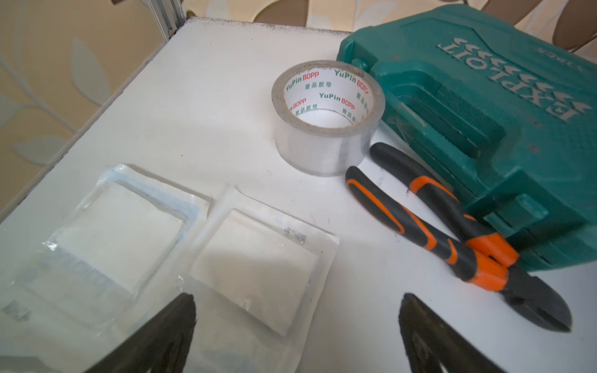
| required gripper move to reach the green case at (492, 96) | Right 152 mm, up 73 mm and forward 112 mm |
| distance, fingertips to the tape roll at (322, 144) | 102 mm |
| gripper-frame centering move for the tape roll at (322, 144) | Right 18 mm and up 43 mm |
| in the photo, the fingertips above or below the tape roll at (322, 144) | Below |
